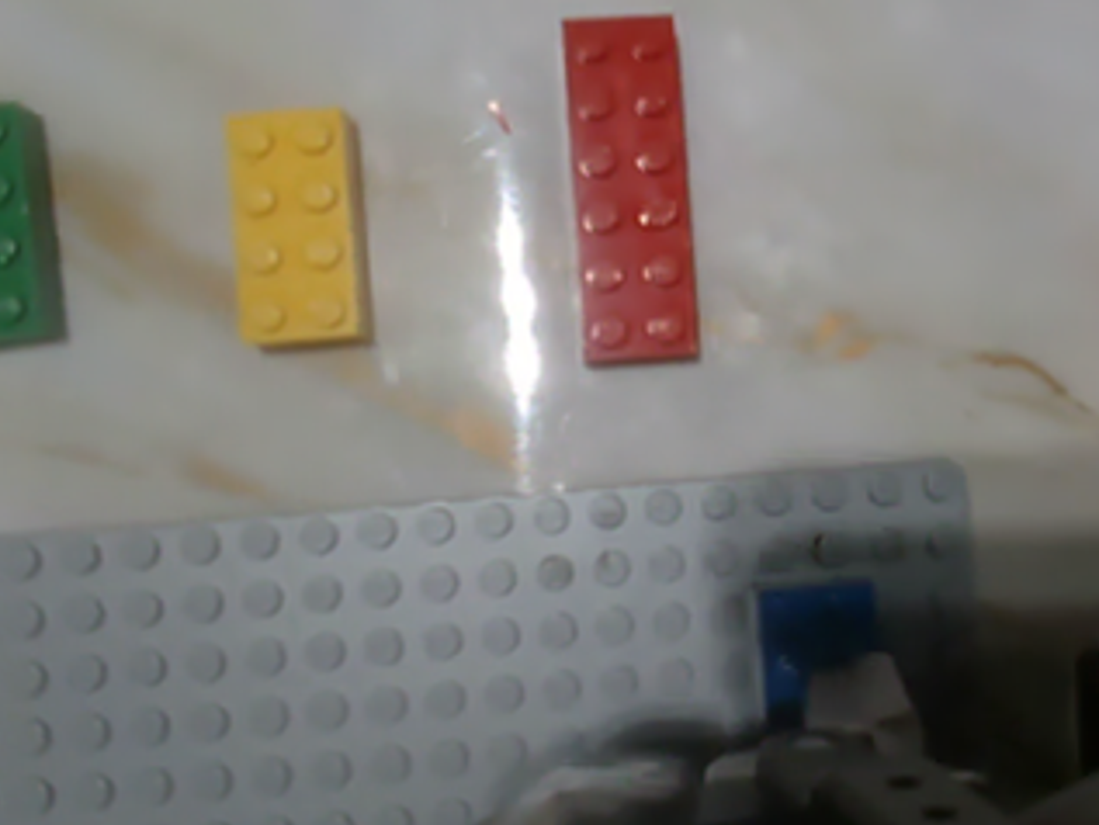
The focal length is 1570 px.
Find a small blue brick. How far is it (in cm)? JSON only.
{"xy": [812, 629], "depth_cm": 20.5}
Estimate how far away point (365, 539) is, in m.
0.221
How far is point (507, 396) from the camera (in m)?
0.226
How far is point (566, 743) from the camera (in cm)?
22.1
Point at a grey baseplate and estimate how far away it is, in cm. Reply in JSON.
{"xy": [112, 698], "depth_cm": 21.8}
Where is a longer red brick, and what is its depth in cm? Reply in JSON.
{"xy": [629, 192], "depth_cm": 22.2}
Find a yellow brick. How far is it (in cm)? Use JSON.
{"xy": [296, 230], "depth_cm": 21.7}
